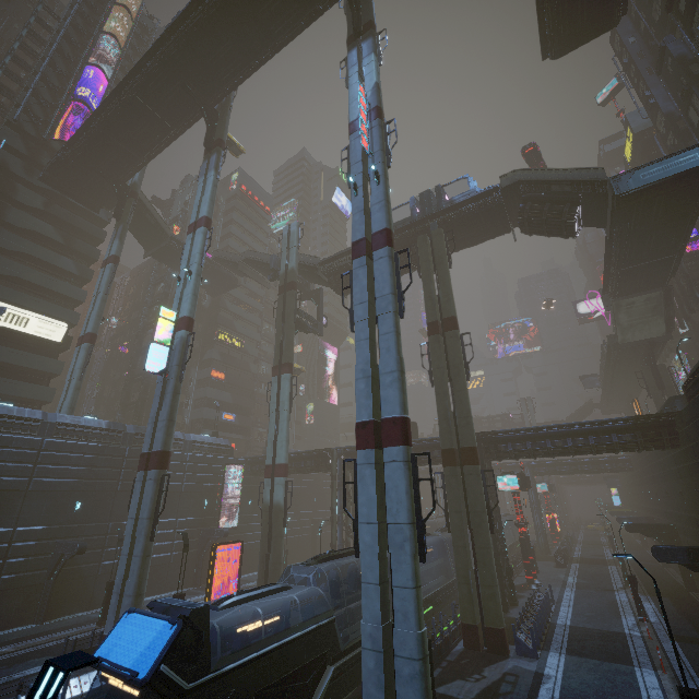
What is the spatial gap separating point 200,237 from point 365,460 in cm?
2223

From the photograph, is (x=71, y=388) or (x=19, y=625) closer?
(x=19, y=625)

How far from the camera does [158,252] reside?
46.9 metres

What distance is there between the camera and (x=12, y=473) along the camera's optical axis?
956 inches

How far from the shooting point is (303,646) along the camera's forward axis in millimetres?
11805

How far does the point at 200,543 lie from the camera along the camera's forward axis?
112 ft

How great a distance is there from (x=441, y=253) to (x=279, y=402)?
18.8 metres

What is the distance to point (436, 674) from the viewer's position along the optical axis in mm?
15883

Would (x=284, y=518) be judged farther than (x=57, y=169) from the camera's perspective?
No

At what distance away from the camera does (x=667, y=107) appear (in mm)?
36750

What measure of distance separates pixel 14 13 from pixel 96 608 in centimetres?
10347

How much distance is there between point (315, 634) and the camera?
40.7ft

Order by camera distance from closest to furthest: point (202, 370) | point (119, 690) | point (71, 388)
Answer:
point (119, 690) < point (71, 388) < point (202, 370)

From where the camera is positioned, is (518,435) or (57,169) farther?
(57,169)

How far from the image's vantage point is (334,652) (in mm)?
12977

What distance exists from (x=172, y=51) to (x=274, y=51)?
8313mm

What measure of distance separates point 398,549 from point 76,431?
29308mm

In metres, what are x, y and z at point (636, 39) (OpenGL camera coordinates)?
(33.76, 36.46, -41.16)

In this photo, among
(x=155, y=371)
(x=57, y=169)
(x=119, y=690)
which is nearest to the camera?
(x=119, y=690)

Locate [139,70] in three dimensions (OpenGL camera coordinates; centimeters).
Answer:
(-1830, 2429, -3042)

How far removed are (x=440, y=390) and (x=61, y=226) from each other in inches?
1894

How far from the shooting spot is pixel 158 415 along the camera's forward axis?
72.9 ft

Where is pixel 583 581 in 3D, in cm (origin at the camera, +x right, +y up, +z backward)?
(2174, -2154, -3244)
